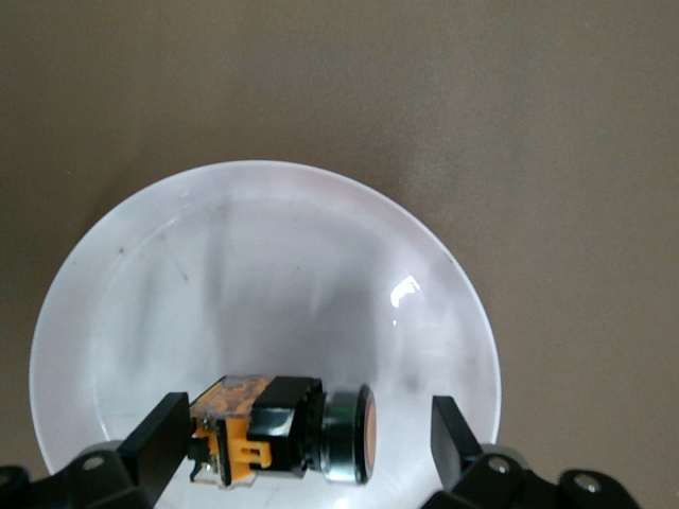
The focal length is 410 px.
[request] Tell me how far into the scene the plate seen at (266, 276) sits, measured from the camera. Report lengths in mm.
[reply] Seen from the camera, the plate seen at (266, 276) lies at a depth of 171mm.
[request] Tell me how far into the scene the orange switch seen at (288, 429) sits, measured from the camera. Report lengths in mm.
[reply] Seen from the camera, the orange switch seen at (288, 429) lies at a depth of 140mm.
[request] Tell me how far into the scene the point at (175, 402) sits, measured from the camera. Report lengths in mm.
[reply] Seen from the camera, the point at (175, 402) lies at a depth of 139mm.
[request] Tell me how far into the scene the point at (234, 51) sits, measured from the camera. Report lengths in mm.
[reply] Seen from the camera, the point at (234, 51) lies at a depth of 165mm.
